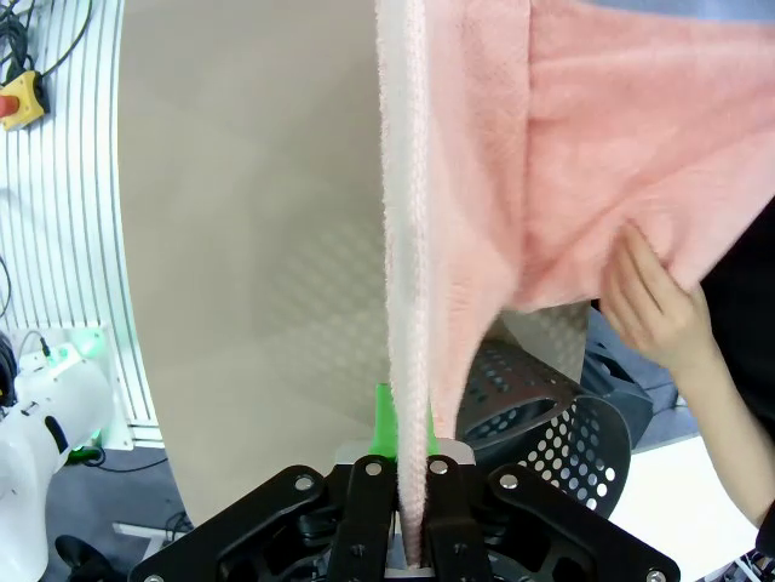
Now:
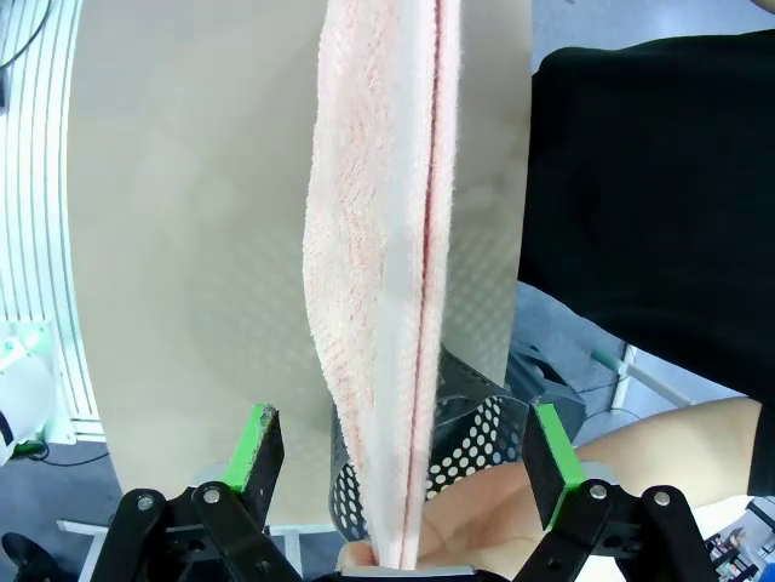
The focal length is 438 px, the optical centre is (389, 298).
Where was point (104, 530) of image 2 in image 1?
[161, 533]
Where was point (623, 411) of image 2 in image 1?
[686, 408]
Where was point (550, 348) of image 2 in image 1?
[616, 346]
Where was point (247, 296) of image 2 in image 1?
[314, 295]
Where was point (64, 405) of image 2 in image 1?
[121, 411]
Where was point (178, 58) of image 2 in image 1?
[231, 51]
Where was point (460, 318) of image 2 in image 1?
[537, 314]
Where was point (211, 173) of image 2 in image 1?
[272, 168]
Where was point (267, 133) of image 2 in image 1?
[329, 125]
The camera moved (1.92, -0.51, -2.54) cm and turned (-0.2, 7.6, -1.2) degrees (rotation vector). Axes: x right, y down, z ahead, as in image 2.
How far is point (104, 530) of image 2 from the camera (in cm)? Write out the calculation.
Match in image 1: (161, 533)
Lens distortion: too large to triangulate
Depth by eye ≈ 152.8 cm
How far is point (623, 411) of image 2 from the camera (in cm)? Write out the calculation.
Match in image 1: (686, 408)
Lens distortion: too large to triangulate
Depth by eye ≈ 187.9 cm
